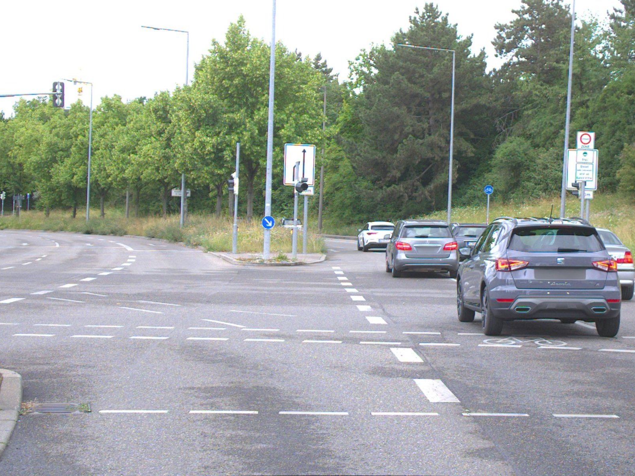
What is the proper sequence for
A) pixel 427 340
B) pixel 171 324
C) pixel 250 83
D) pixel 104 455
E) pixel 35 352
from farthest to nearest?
pixel 250 83 → pixel 171 324 → pixel 427 340 → pixel 35 352 → pixel 104 455

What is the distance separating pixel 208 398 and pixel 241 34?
173ft

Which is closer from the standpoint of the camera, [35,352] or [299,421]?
[299,421]

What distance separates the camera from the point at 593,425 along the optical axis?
9974mm

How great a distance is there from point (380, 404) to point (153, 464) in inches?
125

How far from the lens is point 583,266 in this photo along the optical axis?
1635 centimetres

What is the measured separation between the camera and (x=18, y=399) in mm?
10488

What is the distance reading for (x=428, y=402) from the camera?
11.1 meters

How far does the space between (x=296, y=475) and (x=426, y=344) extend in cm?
803

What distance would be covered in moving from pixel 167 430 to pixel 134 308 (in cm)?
1265

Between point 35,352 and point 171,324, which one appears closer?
point 35,352

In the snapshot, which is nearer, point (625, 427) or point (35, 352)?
point (625, 427)

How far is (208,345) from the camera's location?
1556 centimetres

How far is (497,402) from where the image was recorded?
435 inches

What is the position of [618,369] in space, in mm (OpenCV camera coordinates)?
(3020, 1309, 13653)

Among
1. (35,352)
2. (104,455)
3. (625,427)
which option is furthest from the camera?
(35,352)

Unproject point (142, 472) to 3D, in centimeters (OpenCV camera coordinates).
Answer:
(-103, 138, 807)

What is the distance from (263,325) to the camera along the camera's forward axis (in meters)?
18.7

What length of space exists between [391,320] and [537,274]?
423 cm

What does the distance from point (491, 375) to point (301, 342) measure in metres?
3.76

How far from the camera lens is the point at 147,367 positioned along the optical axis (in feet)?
43.3

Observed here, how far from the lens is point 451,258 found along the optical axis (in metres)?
34.9

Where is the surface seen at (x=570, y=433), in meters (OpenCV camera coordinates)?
(1.78, 1.36, 9.53)
